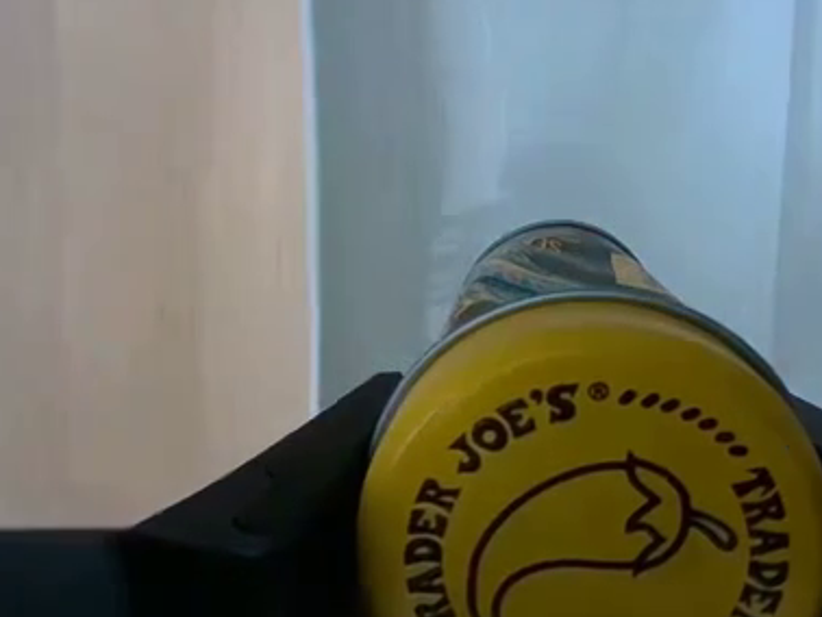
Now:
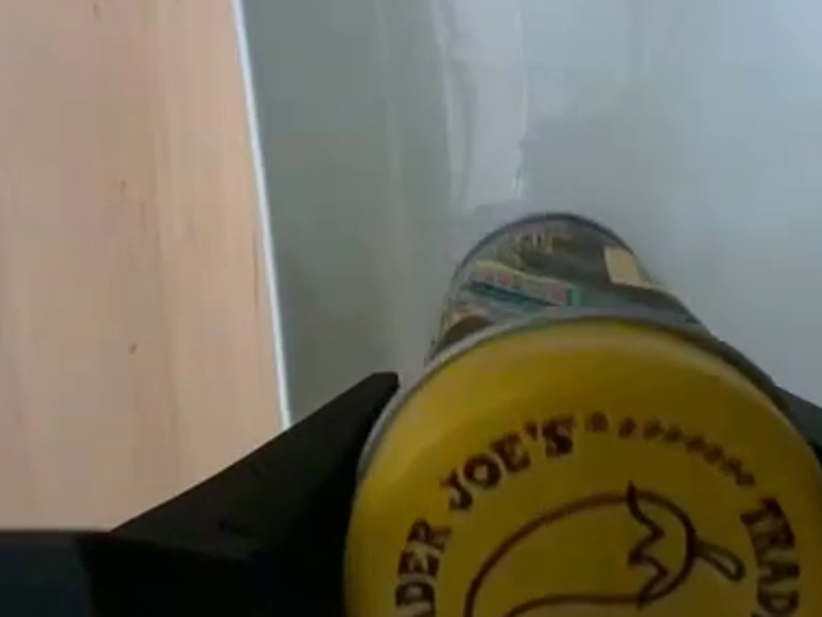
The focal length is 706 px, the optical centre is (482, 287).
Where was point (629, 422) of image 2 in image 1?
moved
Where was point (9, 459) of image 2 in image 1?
[41, 400]
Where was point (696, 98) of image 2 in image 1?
[641, 134]
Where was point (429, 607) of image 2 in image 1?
moved
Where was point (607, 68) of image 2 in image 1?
[572, 104]
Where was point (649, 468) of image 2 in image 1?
moved
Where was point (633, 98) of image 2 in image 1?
[591, 130]
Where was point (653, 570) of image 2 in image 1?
moved
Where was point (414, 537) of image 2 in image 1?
moved
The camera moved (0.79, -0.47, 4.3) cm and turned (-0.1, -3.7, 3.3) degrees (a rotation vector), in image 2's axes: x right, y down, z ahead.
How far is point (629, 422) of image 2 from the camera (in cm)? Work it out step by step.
In image 1: it moved, so can't triangulate
Depth ≈ 6.5 cm
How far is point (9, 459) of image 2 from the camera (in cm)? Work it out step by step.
In image 1: (41, 400)
Lens distortion: small
Without the rotation = (41, 400) rotated by (0.1, 3.7, -3.3) degrees = (109, 418)
Shift in x = 109 - 9 = 100 px
Pixels from centre = 109 - 482 = -373 px
Depth = (focal length * move right - pixels from centre * move ahead) / shift = (706 * 0.79 - (-373) * 4.3) / 100 = (557.74 - (-1603.9)) / 100 = 2161.64 / 100 = 21.6 cm
